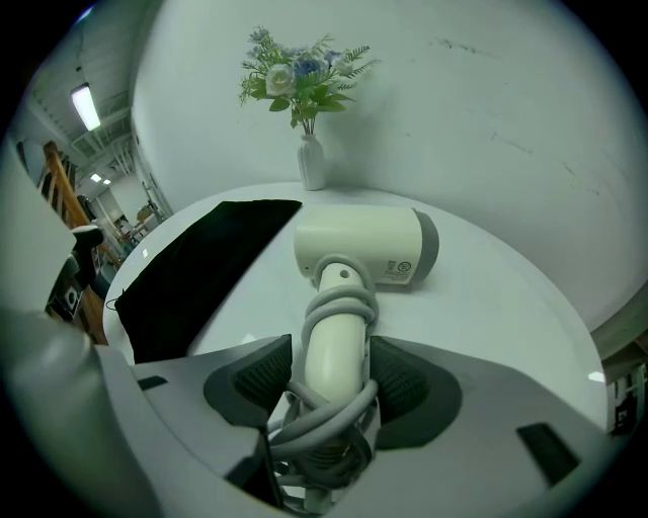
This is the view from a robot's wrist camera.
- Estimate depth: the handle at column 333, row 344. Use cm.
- 7.9 cm.
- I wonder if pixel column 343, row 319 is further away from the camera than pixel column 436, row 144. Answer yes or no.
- No.
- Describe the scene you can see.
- A pale hair dryer with its grey cord wrapped around the handle is at your gripper, over a round white table. A black cloth or bag lies flat to its left, and a white vase of flowers stands at the back near a scuffed white wall. To the far left, a room with ceiling lights is visible.
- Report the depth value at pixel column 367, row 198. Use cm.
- 30.1 cm.
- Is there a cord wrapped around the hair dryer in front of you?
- Yes, a grey cord is wound around its handle.
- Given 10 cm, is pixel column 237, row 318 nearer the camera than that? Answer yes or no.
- No.
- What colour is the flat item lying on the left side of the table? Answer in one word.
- Black
